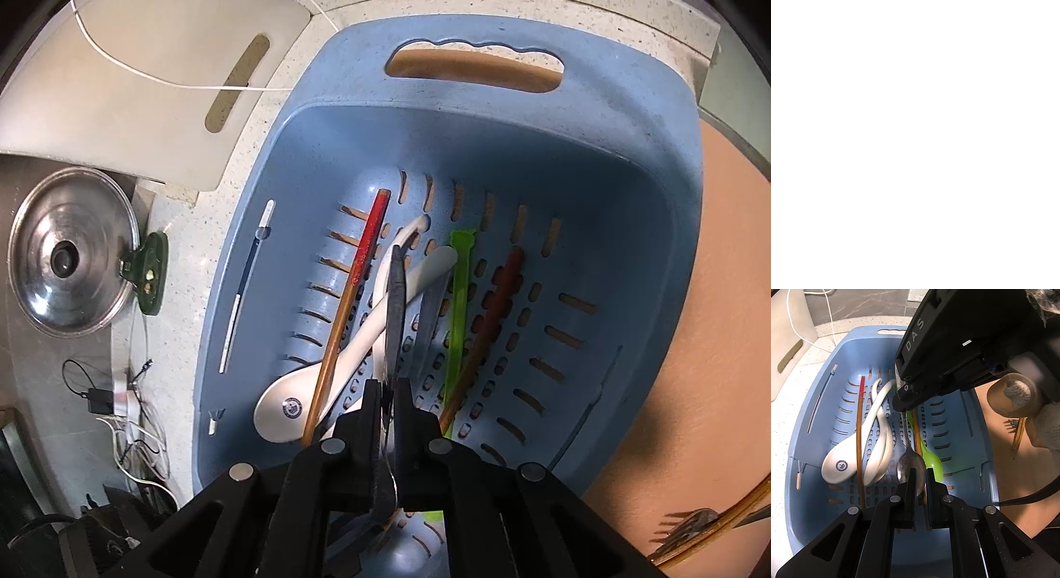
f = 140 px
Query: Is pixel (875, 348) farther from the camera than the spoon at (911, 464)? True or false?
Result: True
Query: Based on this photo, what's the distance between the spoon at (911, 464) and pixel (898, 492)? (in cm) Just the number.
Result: 4.6
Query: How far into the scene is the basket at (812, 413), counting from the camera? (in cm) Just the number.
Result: 10.9
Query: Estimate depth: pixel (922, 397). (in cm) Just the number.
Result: 12.1
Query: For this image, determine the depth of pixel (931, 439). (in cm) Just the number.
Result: 18.2
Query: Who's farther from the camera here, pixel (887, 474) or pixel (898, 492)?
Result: pixel (887, 474)
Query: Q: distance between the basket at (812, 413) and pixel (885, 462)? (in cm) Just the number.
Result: 9.6
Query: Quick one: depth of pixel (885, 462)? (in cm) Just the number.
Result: 14.4
